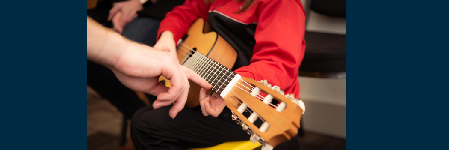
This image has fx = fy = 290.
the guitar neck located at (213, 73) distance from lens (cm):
64
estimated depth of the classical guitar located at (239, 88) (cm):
56
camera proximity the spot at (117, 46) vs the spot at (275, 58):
spot at (117, 46)
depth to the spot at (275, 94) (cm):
49
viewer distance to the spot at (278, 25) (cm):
67
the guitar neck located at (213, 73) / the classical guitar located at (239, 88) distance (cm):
10
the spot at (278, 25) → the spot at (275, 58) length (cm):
8
